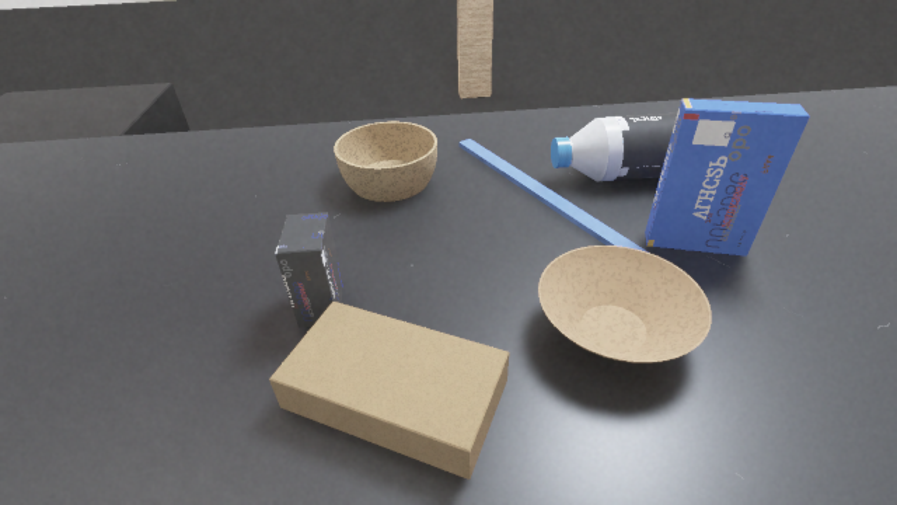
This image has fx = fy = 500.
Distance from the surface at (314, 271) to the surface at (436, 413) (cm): 12.8 centimetres
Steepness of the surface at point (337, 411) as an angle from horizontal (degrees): 89°
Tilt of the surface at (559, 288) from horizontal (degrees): 44°
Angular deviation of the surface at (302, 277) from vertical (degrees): 0°
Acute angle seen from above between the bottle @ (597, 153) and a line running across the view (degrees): 5°
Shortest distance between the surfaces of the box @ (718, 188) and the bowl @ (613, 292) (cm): 5.3 centimetres
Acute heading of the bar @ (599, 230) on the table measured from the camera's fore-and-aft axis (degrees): 32°
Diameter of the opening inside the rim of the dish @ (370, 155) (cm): 9.8 centimetres
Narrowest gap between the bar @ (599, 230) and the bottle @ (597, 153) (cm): 2.1 centimetres
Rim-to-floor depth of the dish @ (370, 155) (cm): 4.0 centimetres
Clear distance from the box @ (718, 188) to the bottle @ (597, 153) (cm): 6.9 centimetres
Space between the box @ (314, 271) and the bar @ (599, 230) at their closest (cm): 21.0 centimetres
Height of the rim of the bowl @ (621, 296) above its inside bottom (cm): 3.1 centimetres
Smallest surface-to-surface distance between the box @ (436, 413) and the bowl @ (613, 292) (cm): 3.5 centimetres
